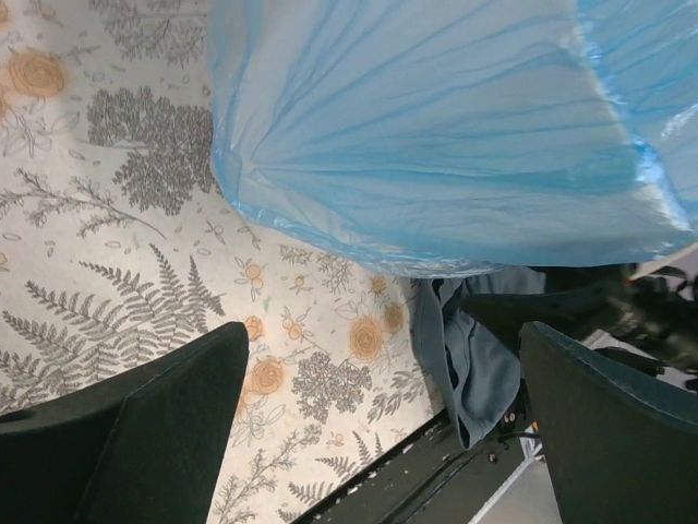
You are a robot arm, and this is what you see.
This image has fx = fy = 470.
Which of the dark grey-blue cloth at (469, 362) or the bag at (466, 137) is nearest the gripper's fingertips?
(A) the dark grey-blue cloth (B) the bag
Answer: B
